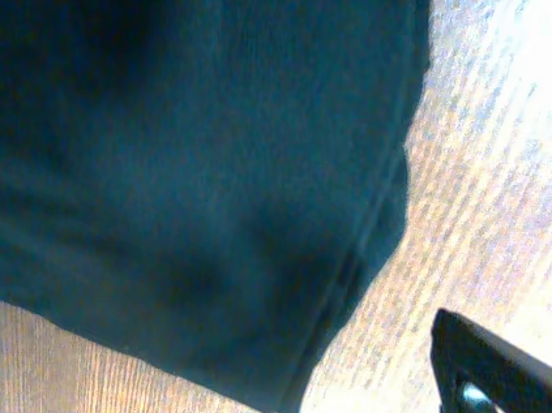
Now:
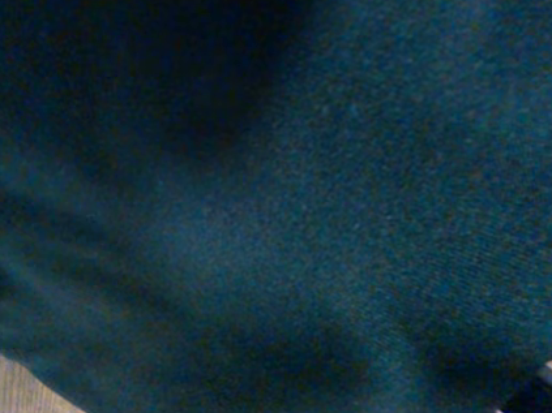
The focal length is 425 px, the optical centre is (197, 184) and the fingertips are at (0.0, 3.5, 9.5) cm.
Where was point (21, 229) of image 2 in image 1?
[27, 217]
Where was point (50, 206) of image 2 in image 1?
[41, 196]
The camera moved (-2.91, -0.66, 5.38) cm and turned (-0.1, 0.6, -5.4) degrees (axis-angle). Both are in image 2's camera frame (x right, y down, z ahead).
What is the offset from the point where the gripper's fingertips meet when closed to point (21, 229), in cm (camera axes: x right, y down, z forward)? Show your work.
Match in image 1: (27, 217)
Lens distortion: small
With the camera's turn undone = (27, 217) rotated by (0.1, -0.6, 5.4) degrees = (20, 200)
Shift in y = 200 - 229 = -29 px
Pixels from centre = 200 - 184 = 16 px
Depth = (focal length · move down - pixels from centre · move ahead) / shift = (425 · (-0.66) - 16 · 5.38) / (-29) = (-280.5 - 86.08) / (-29) = -366.58 / (-29) = 12.6 cm
Right of the camera = (x - centre x) · depth / focal length = (21 - 197) · 12.6 / 425 = -5.2 cm
Down from the camera = (y - centre y) · depth / focal length = (229 - 184) · 12.6 / 425 = 1.3 cm
From the fingertips = (right, down, depth) - fingertips = (-5.2, 1.3, 12.6) - (0.0, 3.5, 9.5) = (-5.2, -2.2, 3.1) cm
Between the fingers? no
